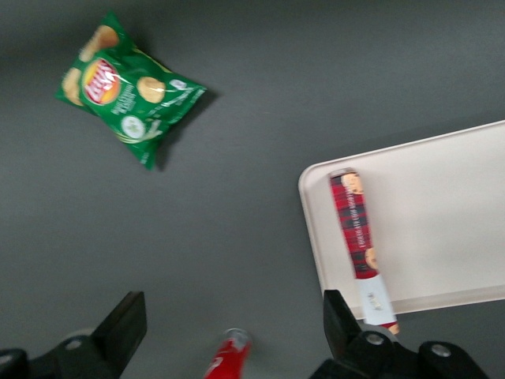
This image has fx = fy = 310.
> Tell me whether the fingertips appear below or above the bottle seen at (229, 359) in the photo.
Above.
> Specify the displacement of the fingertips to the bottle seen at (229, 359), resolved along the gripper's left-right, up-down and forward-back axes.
26 mm to the left, then 252 mm down, then 269 mm forward.
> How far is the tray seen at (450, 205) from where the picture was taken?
471 mm.
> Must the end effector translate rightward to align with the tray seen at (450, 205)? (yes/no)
Yes.
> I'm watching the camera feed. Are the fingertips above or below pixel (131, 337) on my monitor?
Above.
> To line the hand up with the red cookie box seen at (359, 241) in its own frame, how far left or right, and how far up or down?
154 mm to the right, then 52 mm down.
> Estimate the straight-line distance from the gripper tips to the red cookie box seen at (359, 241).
291 mm.
